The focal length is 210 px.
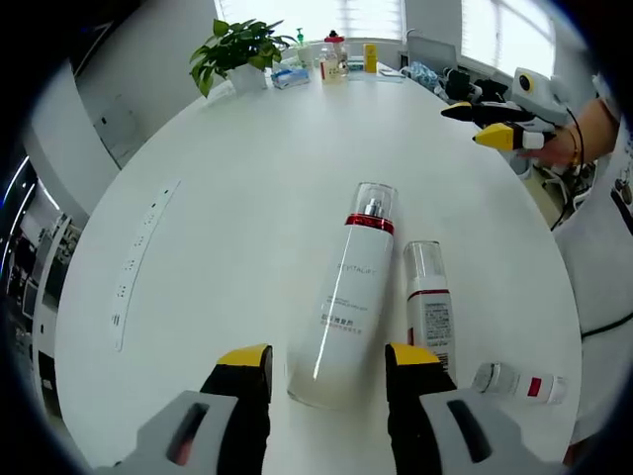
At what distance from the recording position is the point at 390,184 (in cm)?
21.7

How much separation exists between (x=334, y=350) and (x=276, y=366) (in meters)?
0.062

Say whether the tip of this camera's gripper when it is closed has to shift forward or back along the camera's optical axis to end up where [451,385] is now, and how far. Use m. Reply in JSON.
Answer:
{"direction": "back", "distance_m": 0.064}

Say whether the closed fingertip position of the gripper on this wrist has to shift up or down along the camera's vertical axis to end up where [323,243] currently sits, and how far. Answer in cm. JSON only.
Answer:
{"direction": "up", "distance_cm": 5.7}

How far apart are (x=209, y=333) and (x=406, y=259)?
0.174 metres

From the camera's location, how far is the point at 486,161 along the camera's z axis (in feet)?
0.767

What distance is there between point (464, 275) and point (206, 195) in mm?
320

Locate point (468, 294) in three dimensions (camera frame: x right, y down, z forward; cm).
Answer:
(12.0, 3.7, 14.4)

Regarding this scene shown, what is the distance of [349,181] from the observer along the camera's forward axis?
8.88 inches

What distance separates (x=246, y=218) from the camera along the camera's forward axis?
0.215 meters

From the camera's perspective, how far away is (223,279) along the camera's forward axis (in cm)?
17.8

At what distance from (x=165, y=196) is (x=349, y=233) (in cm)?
33.5

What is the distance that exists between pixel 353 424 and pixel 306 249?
14.8cm

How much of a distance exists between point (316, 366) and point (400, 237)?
0.131 meters

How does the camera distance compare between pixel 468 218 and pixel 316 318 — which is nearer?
pixel 316 318

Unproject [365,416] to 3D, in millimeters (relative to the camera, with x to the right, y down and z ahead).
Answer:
(27, 114, 110)

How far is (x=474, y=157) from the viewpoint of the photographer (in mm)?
239

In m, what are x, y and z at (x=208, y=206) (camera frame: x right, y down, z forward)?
(-0.153, -0.058, 0.237)

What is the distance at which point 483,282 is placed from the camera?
0.146 m

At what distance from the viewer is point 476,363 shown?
11.4cm

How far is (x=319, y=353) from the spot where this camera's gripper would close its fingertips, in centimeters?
2.1

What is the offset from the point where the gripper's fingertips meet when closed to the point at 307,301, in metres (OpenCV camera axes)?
(-0.012, -0.011, 0.036)

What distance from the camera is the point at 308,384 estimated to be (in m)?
0.095

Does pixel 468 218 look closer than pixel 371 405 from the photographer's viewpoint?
No

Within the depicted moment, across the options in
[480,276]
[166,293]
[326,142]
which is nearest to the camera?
[480,276]

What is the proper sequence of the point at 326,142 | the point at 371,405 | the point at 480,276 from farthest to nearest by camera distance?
1. the point at 326,142
2. the point at 480,276
3. the point at 371,405

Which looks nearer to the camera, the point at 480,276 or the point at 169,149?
the point at 480,276
